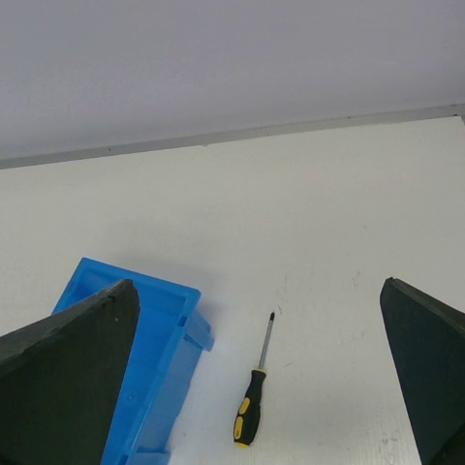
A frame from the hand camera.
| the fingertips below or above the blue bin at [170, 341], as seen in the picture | above |
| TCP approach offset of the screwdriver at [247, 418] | 0.06m |
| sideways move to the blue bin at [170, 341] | left: 0.09m |
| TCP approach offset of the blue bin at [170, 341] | 0.10m |
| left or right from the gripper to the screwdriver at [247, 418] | left |
